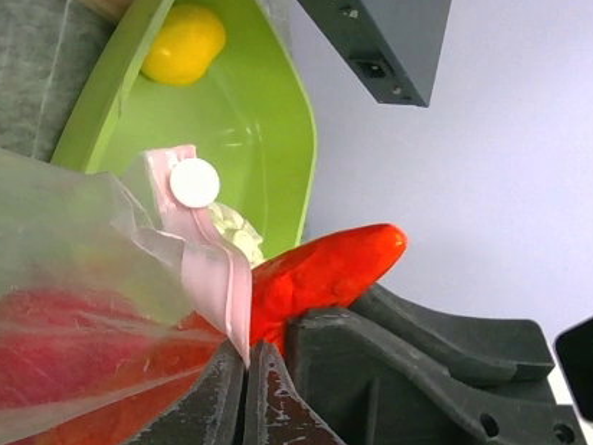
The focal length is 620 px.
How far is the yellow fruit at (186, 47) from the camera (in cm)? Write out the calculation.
True span: about 7.9 cm
Endpoints: (167, 84), (206, 9)
Span in the image = sqrt((206 - 167)^2 + (84 - 9)^2) = 85 px
Distance from the camera = focal length * true span / span in the image = 620 * 7.9 / 85 = 57.6 cm
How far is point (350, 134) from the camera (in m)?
0.850
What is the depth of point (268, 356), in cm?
12.6
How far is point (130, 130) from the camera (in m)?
0.552
